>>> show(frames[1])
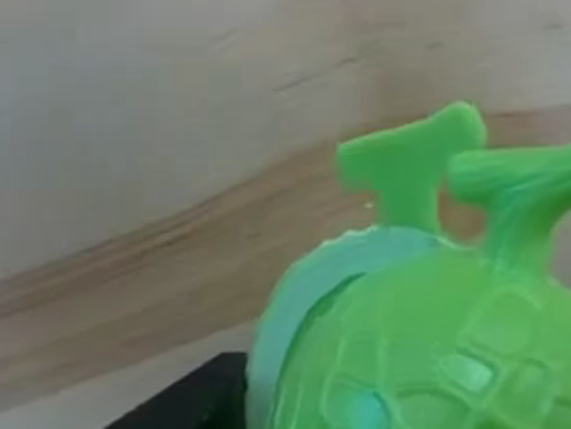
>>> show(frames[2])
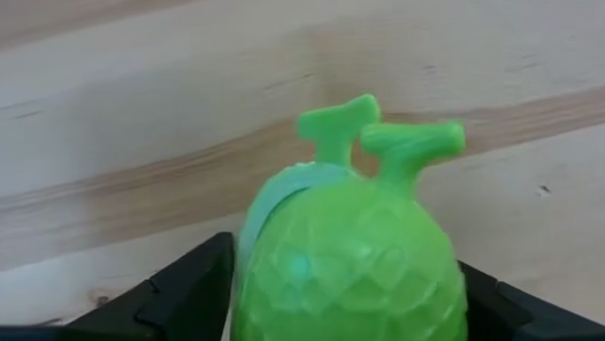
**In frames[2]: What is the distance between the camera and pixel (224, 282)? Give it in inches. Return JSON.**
{"value_in": 3.6}

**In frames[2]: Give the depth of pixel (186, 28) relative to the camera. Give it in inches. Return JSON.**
{"value_in": 3.8}

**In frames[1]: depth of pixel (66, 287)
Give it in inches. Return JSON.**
{"value_in": 4.2}

